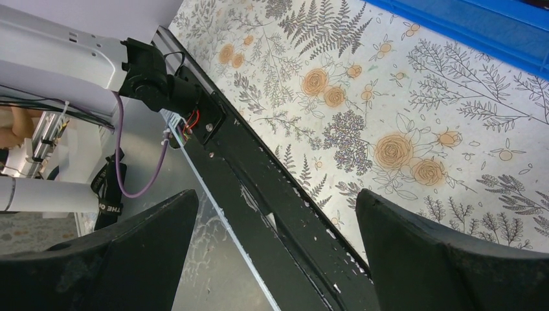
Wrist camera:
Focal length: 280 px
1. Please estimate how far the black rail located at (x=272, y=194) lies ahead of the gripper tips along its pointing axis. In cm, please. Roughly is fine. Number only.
13
